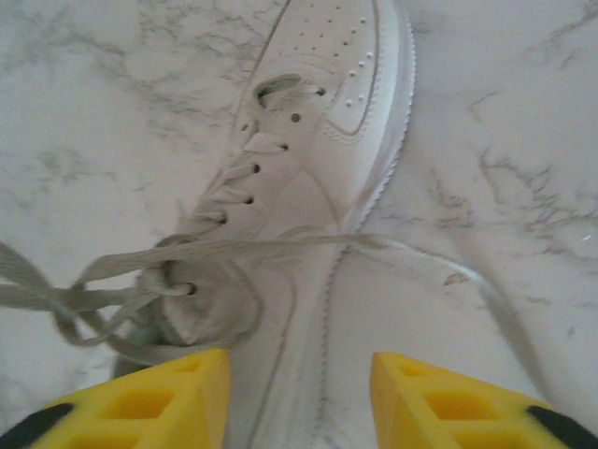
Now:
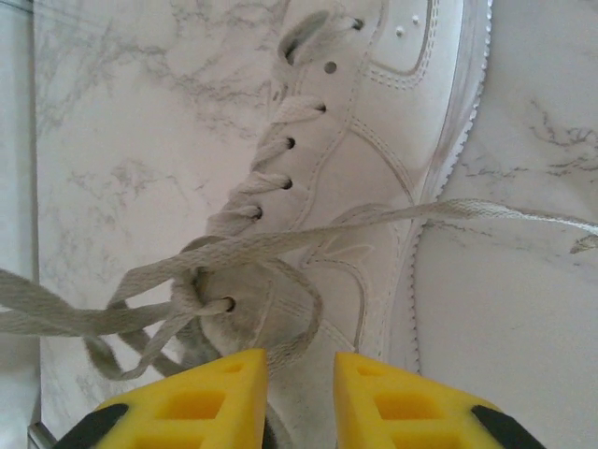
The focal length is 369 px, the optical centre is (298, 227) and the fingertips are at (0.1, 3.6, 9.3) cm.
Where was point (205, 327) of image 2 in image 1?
[166, 305]
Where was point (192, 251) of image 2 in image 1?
[171, 246]
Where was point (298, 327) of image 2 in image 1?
[243, 315]
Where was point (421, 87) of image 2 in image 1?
[358, 146]
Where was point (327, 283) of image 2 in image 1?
[268, 283]
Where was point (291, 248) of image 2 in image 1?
[249, 253]
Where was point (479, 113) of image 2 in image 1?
[395, 172]
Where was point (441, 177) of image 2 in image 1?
[362, 215]
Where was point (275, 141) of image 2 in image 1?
[244, 165]
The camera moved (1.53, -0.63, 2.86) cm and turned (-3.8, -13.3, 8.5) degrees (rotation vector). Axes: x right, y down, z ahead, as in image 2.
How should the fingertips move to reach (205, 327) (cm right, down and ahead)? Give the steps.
Match in image 1: (166, 305)
Lens distortion: small
Without the rotation = (166, 305) rotated by (3.8, 13.3, -8.5) degrees = (268, 288)
Shift in x = 268 - 205 = 63 px
Pixels from centre = 268 - 298 = -30 px
Depth = (focal length × move right - pixels from centre × move ahead) / shift = (369 × 1.53 - (-30) × 2.86) / 63 = (564.57 - (-85.8)) / 63 = 650.37 / 63 = 10.3 cm
Right of the camera = (x - centre x) × depth / focal length = (205 - 298) × 10.3 / 369 = -2.6 cm
Down from the camera = (y - centre y) × depth / focal length = (327 - 227) × 10.3 / 369 = 2.8 cm
Offset = (right, down, depth) - fingertips = (-2.6, 2.8, 10.3) - (0.1, 3.6, 9.3) = (-2.7, -0.8, 1.0) cm
Is that point where the fingertips would close? maybe
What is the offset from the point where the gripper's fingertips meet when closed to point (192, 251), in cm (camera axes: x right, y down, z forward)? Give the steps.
Match in image 1: (171, 246)
Lens distortion: small
Without the rotation = (171, 246) rotated by (3.8, 13.3, -8.5) degrees = (263, 233)
Shift in x = 263 - 192 = 71 px
Pixels from centre = 263 - 298 = -35 px
Depth = (focal length × move right - pixels from centre × move ahead) / shift = (369 × 1.53 - (-35) × 2.86) / 71 = (564.57 - (-100.1)) / 71 = 664.67 / 71 = 9.4 cm
Right of the camera = (x - centre x) × depth / focal length = (192 - 298) × 9.4 / 369 = -2.7 cm
Down from the camera = (y - centre y) × depth / focal length = (251 - 227) × 9.4 / 369 = 0.6 cm
Offset = (right, down, depth) - fingertips = (-2.7, 0.6, 9.4) - (0.1, 3.6, 9.3) = (-2.8, -3.0, 0.1) cm
Is that point where the fingertips would close? no
